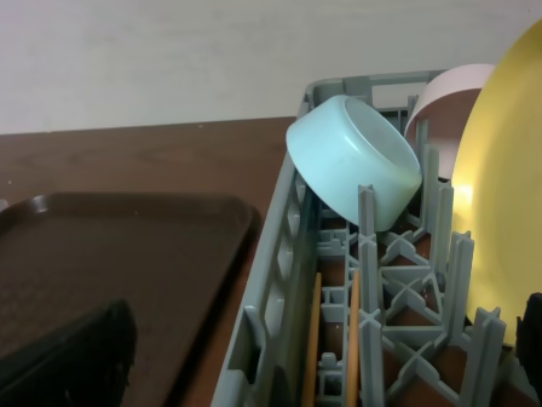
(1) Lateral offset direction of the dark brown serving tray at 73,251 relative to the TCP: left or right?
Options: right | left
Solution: left
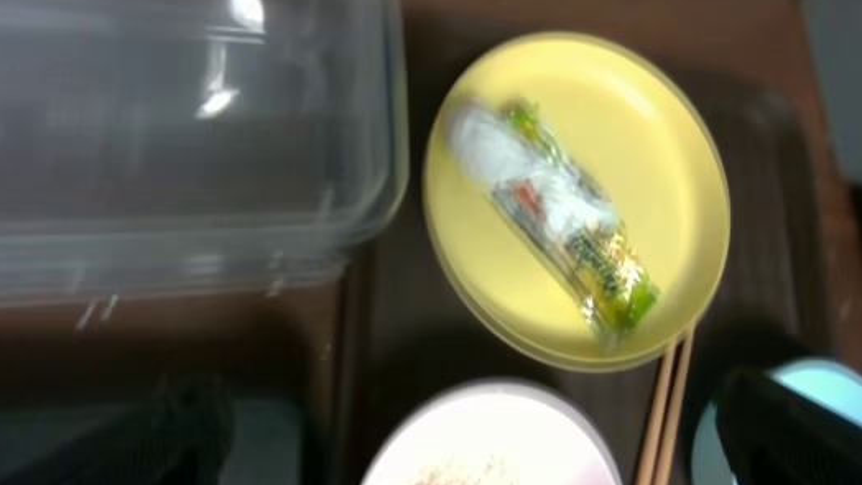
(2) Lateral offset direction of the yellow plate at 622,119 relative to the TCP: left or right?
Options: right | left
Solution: right
